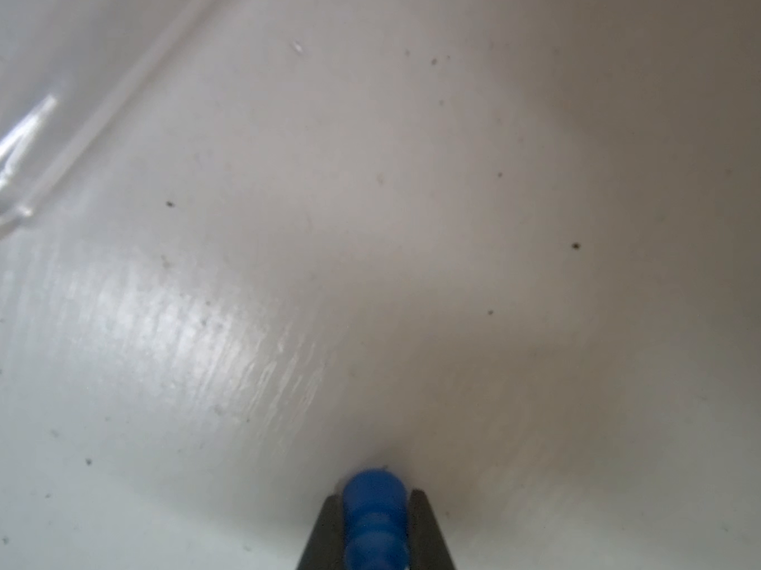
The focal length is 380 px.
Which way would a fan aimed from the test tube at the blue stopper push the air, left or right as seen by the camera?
right
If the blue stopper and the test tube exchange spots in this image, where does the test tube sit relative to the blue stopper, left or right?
right
